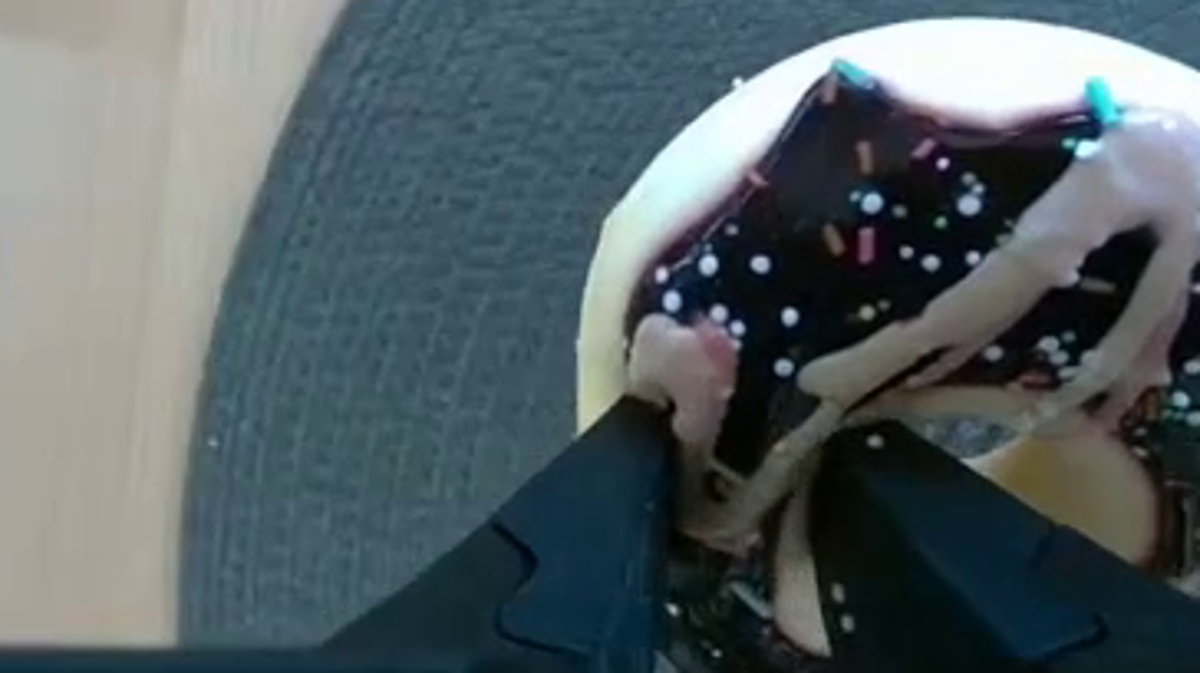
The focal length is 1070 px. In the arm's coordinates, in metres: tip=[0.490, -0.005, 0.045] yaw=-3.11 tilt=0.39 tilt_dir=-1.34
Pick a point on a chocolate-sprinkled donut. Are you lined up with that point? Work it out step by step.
Chocolate-sprinkled donut: at (1033, 397)
Going straight down, the gripper lands at: (744, 444)
Gap right in the picture ≈ 0.023 m
Gap up in the picture ≈ 0.006 m
Picture right, in the arm's axes = (cos(yaw), sin(yaw)) = (cos(-3.11), sin(-3.11)) = (-1.000, -0.032)
Picture up, in the arm's axes = (-sin(yaw), cos(yaw)) = (0.032, -1.000)
Move = gap right × picture right + gap up × picture up = 0.023 × (-1.000, -0.032) + 0.006 × (0.032, -1.000) = (-0.023, -0.007) m
Target = tip + move = (0.490, -0.005) + (-0.023, -0.007) = (0.467, -0.012) m
Distance to move = √((-0.023)² + (-0.007)²) = 0.024 m
Lined up (within 0.02 m)? 0.024 ≥ 0.02, so no
